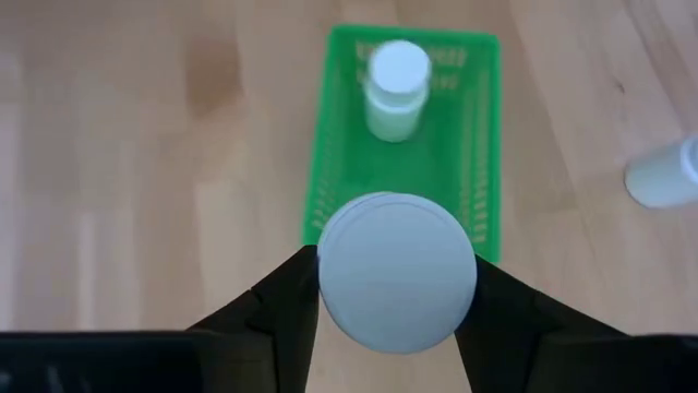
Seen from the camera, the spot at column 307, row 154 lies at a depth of 277 mm.
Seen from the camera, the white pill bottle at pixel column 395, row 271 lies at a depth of 79 mm.
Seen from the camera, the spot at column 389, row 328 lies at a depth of 78 mm.
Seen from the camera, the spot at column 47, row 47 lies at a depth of 314 mm.
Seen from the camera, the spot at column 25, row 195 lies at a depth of 283 mm.
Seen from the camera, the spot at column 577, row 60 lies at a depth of 281 mm.
